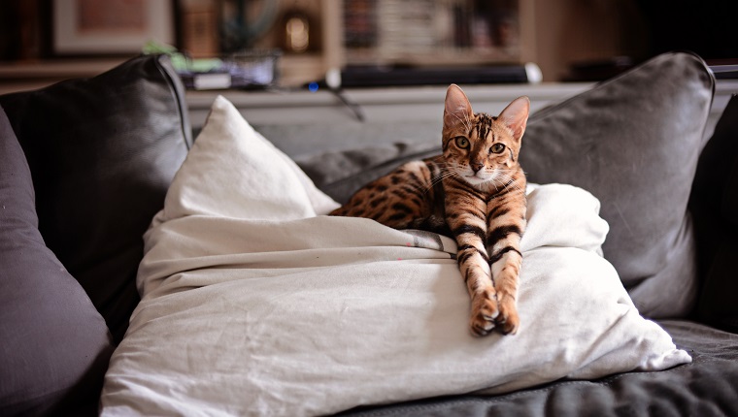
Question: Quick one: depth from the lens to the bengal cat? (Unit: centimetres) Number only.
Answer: 114.0

